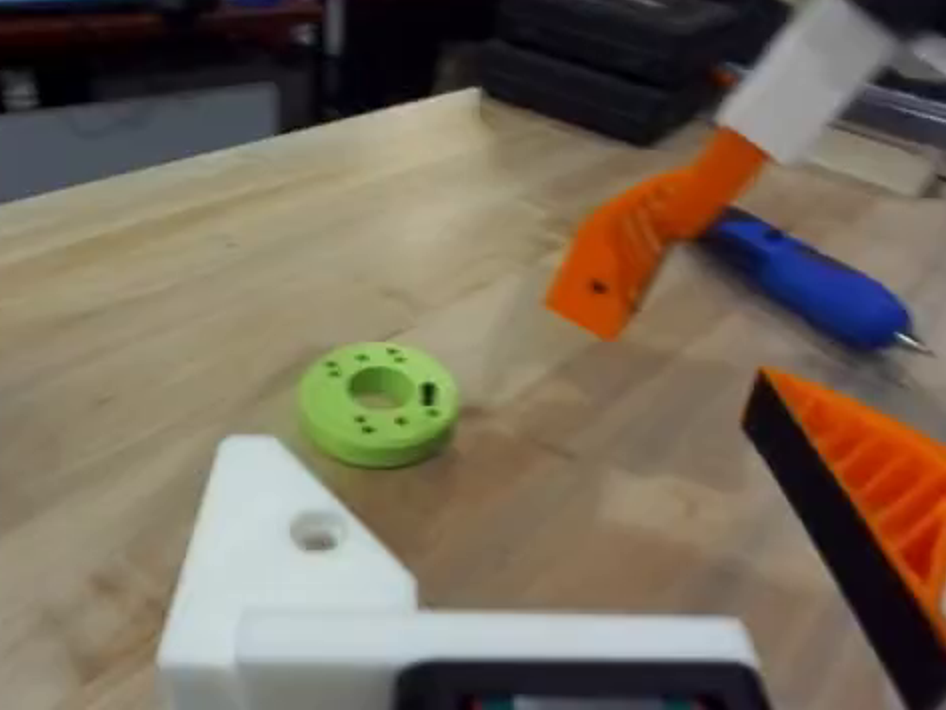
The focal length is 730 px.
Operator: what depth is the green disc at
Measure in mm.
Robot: About 427 millimetres.
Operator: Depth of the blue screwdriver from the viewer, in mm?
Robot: About 519 millimetres.
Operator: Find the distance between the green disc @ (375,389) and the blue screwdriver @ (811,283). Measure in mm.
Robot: About 327 millimetres.
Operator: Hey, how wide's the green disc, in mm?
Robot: About 85 millimetres.
